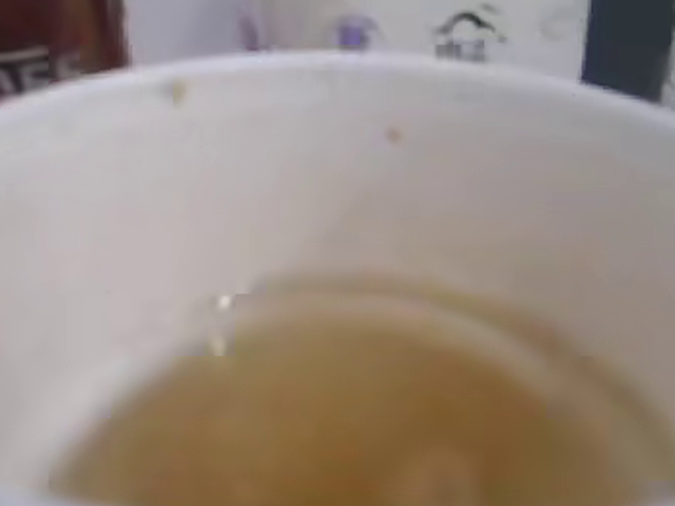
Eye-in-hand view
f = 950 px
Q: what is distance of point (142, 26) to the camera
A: 32.0 cm
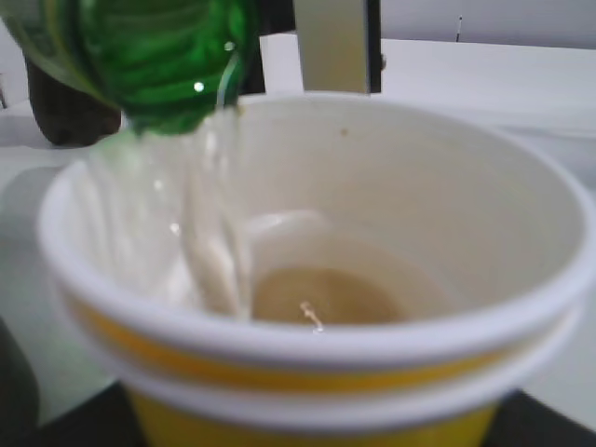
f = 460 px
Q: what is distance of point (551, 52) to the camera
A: 55.4 cm
